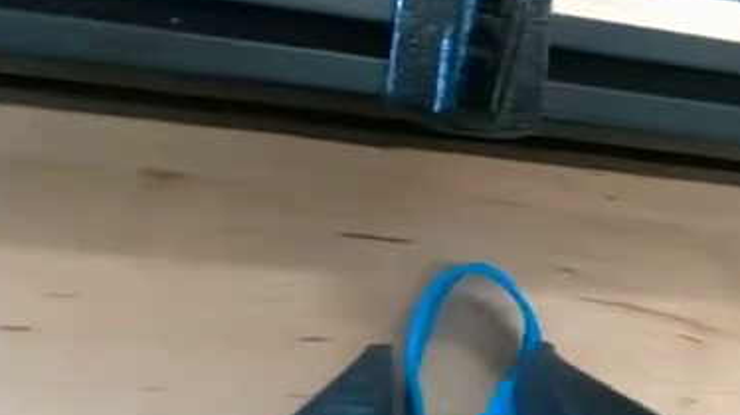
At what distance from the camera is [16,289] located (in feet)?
0.348

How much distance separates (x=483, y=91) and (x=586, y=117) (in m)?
0.025

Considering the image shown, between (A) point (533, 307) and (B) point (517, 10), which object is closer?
(B) point (517, 10)

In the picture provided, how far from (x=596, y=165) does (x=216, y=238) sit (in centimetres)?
7.3

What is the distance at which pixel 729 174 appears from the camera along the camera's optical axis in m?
0.127

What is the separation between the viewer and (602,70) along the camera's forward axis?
108 millimetres

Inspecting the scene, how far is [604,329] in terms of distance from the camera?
11.6cm

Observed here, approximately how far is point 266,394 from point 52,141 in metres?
0.057

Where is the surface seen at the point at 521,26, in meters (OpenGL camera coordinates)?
(0.022, 0.025, -0.092)

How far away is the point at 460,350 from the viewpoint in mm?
111

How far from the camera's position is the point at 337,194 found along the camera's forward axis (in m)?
0.117

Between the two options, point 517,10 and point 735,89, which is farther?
point 735,89

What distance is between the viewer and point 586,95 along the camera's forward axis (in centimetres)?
10.7

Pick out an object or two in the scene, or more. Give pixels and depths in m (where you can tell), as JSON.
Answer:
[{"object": "blue band", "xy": [465, 382]}, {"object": "black frame rail", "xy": [153, 28], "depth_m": 0.103}]

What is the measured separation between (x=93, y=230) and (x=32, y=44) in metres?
0.030

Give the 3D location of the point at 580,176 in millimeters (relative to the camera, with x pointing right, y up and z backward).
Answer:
(41, 6, -123)

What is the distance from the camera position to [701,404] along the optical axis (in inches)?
4.50
